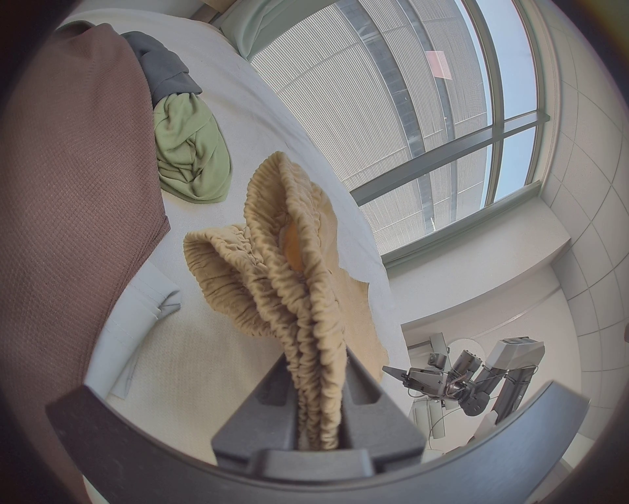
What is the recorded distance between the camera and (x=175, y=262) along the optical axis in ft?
0.372

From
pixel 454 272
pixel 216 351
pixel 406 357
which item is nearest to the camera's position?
pixel 216 351

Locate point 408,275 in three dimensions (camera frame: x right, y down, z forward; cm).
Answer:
(117.0, 28.3, 194.8)

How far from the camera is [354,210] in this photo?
1.075 metres

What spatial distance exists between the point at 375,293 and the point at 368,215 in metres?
1.185

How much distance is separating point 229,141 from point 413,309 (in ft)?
7.217

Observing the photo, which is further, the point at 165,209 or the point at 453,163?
the point at 453,163

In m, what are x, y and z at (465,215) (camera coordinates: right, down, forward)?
(1.918, -0.475, 1.690)

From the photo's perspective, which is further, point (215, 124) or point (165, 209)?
point (215, 124)

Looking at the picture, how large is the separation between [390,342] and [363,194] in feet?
4.020

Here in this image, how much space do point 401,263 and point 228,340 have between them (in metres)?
2.246

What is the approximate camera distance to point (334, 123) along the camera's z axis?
39.29 inches

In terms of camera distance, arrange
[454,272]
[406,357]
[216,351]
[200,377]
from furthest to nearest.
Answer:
[454,272], [406,357], [216,351], [200,377]

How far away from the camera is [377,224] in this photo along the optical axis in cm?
176.9

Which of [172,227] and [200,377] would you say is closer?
[200,377]

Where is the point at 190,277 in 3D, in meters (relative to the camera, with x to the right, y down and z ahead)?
(-0.101, 0.020, 0.120)

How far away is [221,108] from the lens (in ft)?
0.737

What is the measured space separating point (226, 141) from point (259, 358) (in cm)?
29.4

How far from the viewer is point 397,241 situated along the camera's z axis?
1.971 meters

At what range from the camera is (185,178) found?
0.423ft

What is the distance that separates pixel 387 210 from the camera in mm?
1626

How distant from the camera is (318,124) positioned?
3.259ft

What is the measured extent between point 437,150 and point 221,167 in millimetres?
1717
